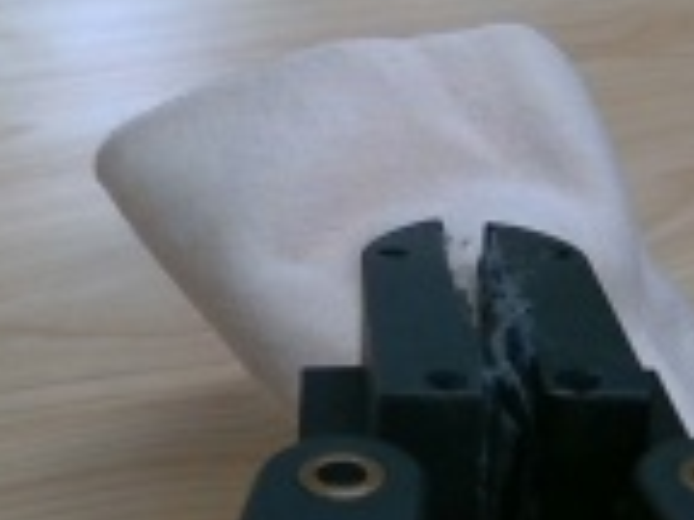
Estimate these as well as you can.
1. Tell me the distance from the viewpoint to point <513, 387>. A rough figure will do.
Estimated at 9 cm.
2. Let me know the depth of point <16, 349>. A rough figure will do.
Maybe 21 cm.
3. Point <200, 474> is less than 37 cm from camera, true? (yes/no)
yes
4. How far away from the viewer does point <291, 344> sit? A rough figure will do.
That's 14 cm.
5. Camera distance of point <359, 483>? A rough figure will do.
Maybe 7 cm.
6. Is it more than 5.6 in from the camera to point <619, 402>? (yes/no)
no
